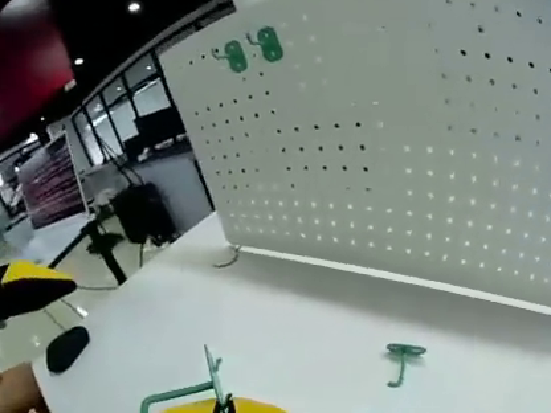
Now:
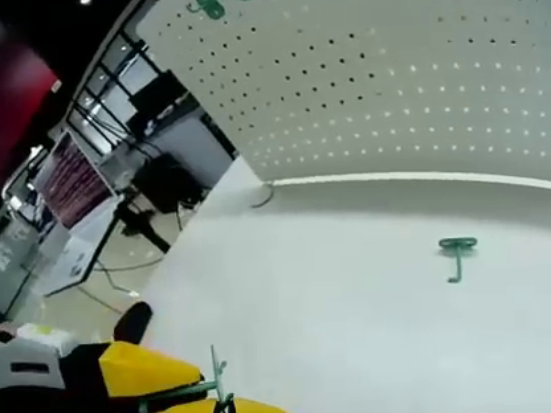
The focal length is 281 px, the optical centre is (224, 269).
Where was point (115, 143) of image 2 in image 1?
[108, 158]
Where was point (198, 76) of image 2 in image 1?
[200, 122]
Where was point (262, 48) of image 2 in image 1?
[269, 114]
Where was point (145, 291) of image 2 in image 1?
[89, 315]
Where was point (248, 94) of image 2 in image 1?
[241, 155]
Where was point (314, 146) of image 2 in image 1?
[289, 223]
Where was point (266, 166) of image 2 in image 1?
[238, 229]
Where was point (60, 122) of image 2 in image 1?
[62, 120]
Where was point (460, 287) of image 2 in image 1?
[399, 393]
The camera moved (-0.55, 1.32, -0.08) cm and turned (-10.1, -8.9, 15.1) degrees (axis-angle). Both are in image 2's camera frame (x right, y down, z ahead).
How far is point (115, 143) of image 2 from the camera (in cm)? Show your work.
In image 1: (108, 158)
Lens distortion: too large to triangulate
Estimated depth: about 504.0 cm
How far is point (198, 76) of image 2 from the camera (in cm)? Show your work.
In image 1: (200, 122)
Lens distortion: too large to triangulate
Estimated depth: about 34.6 cm
